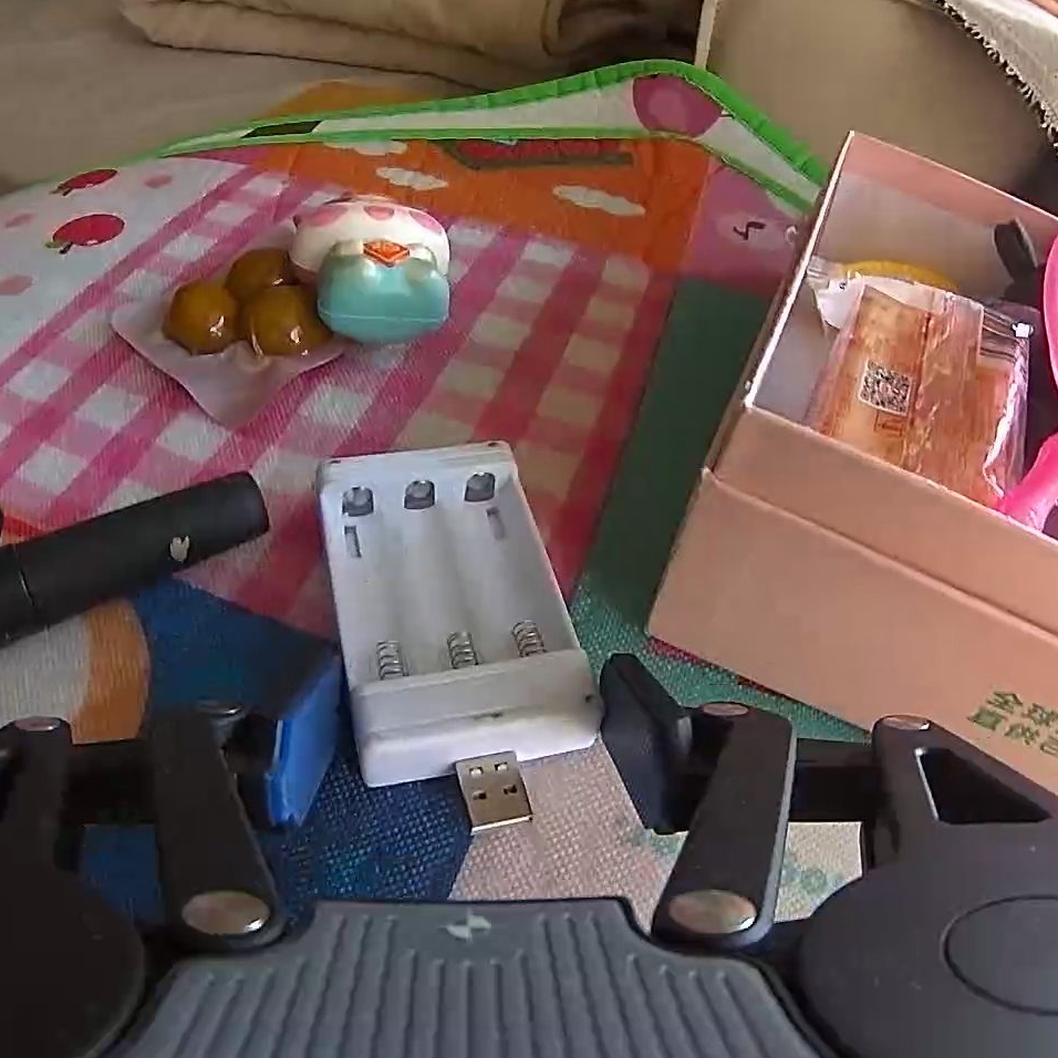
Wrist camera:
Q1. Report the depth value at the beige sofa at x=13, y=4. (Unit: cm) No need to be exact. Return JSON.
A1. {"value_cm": 97}

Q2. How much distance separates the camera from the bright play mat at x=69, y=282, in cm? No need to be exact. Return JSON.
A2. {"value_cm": 27}

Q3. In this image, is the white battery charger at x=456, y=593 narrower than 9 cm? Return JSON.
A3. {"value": true}

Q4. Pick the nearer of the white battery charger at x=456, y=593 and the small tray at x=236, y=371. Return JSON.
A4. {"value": "white battery charger"}

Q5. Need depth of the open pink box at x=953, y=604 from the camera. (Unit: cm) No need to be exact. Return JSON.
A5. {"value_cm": 13}

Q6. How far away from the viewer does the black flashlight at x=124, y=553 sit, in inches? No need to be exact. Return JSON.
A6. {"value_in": 7}

